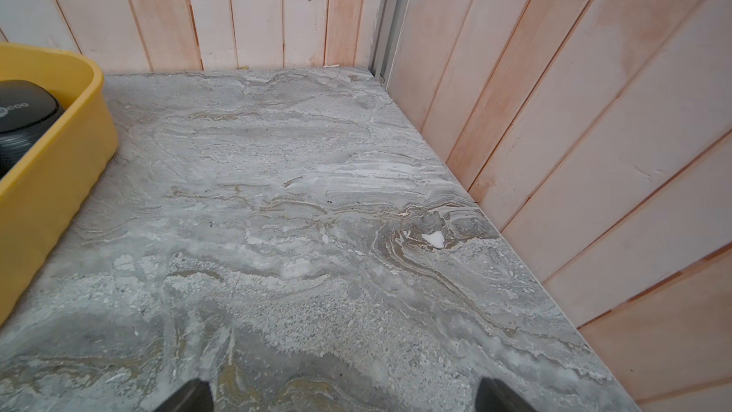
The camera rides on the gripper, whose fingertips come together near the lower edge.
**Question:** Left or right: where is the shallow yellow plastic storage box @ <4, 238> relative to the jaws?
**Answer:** left

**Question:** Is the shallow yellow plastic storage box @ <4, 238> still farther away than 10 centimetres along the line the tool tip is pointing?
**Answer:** no

